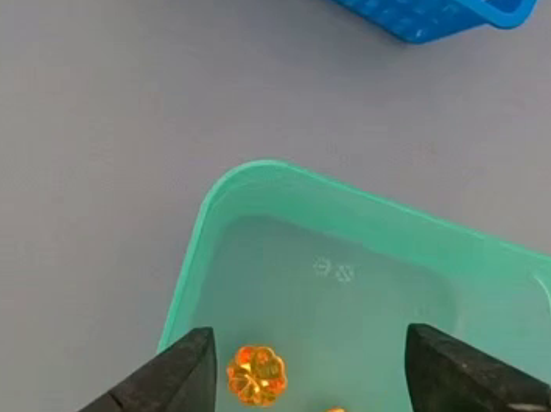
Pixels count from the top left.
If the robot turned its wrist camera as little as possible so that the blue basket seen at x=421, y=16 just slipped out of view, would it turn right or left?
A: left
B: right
A
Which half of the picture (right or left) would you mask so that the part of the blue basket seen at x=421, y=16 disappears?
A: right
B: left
A
